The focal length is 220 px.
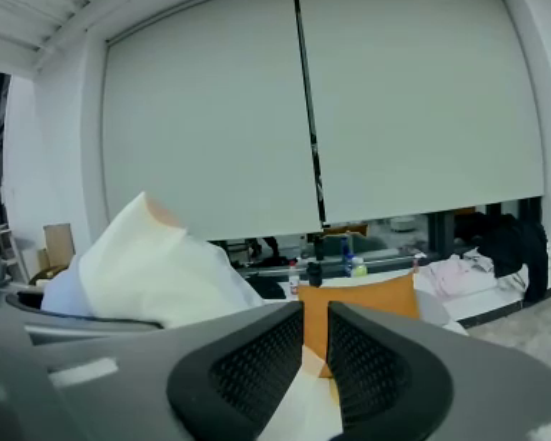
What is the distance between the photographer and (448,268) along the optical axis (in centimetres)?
100.0

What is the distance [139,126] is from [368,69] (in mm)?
1627

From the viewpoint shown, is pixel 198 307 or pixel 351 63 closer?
pixel 198 307

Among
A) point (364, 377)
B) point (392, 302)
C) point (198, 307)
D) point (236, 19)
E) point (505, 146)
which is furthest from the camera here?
point (236, 19)

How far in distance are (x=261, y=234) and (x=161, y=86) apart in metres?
1.281

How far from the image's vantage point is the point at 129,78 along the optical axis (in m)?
1.407

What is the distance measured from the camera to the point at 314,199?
48.89 inches

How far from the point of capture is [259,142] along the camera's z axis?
1.258 metres

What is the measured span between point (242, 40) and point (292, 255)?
170.4cm

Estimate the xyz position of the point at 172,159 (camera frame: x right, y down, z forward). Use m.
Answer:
(-0.708, -0.400, 1.407)

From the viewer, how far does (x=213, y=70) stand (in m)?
1.250

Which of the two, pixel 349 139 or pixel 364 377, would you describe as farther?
pixel 349 139

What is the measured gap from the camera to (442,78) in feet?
3.047

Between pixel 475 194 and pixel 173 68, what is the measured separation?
2.235 metres

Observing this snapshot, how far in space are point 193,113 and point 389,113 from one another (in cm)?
124.1

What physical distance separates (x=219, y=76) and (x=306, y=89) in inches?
23.04

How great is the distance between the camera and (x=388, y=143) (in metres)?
1.091

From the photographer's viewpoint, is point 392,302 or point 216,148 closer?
point 392,302

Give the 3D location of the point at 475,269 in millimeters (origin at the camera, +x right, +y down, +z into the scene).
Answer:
(1226, 338, 991)

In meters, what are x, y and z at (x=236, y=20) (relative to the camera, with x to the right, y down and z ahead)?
(-0.324, -1.352, 1.159)

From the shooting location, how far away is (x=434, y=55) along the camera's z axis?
0.911m

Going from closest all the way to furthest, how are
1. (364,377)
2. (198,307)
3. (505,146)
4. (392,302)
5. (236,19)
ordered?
(364,377) → (198,307) → (392,302) → (505,146) → (236,19)

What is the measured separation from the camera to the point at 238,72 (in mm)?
1217
